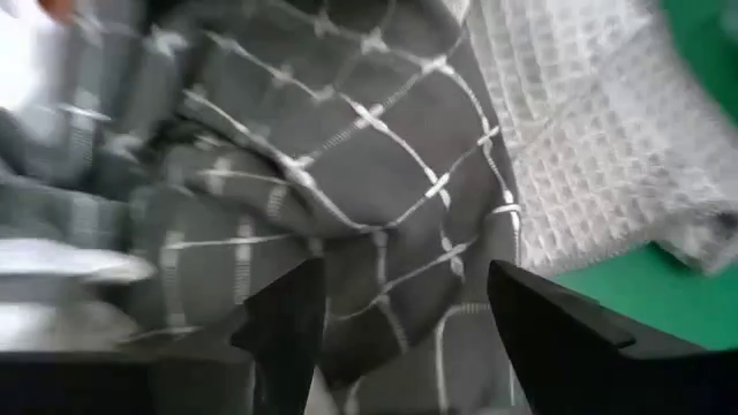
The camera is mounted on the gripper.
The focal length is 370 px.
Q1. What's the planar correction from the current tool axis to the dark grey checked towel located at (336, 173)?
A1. left by 2.3 cm and up by 2.5 cm

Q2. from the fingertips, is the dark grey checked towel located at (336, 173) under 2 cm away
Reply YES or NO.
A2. NO

